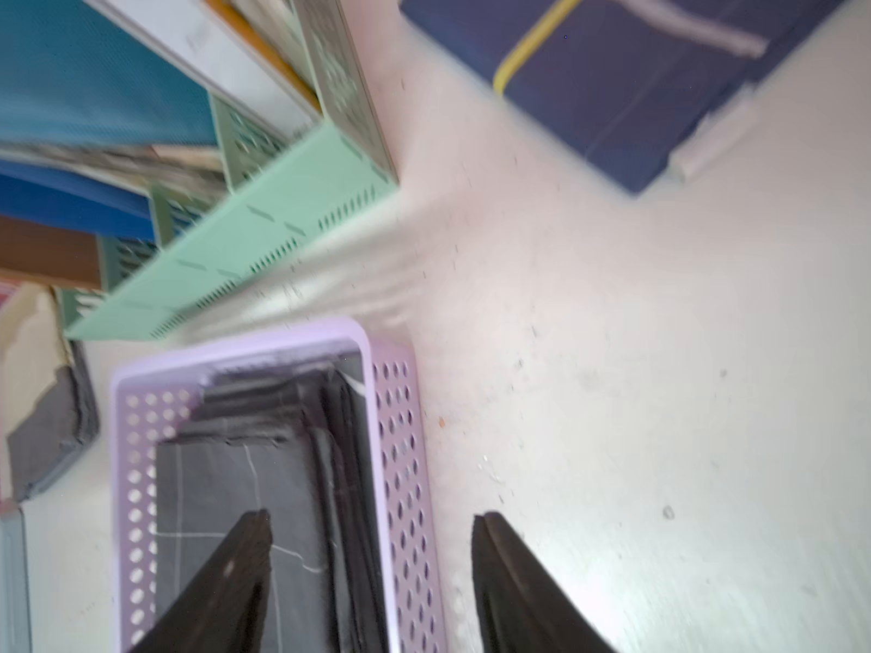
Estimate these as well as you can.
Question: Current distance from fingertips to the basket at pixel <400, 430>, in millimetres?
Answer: Looks like 136 millimetres.

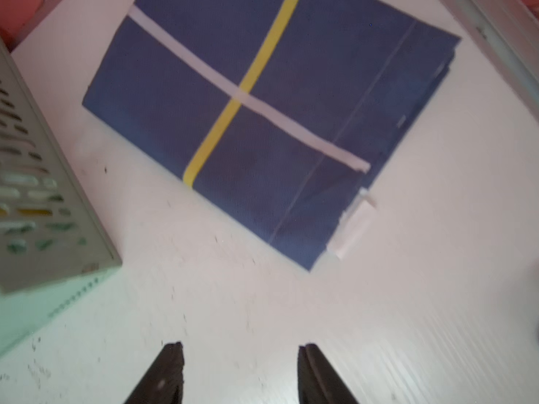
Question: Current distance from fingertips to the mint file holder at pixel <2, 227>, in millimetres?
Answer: Looks like 151 millimetres.

